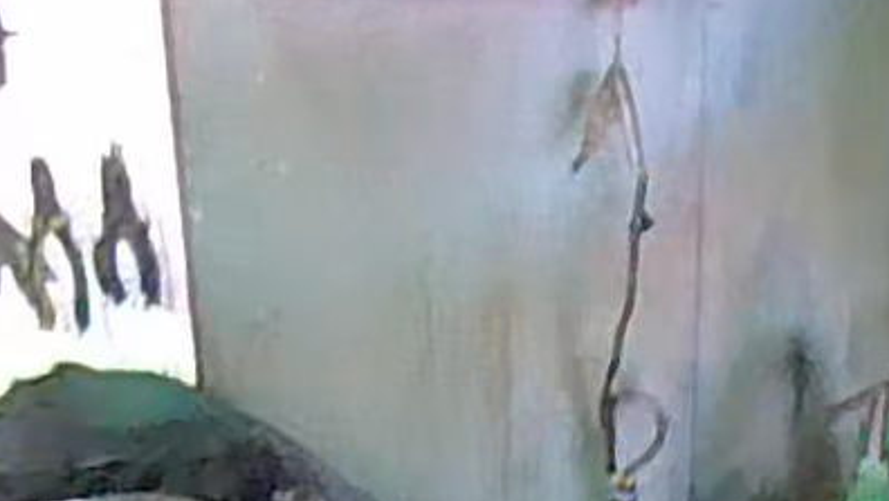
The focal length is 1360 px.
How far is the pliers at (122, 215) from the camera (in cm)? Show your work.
Edges: (110, 148), (152, 305)
Actual size parallel to the image plane ≈ 18.3 cm
Size in pixels = sqrt((152 - 110)^2 + (305 - 148)^2) = 163 px
Distance = focal length * actual size / size in pixels = 1360 * 18.3 / 163 = 152.7 cm
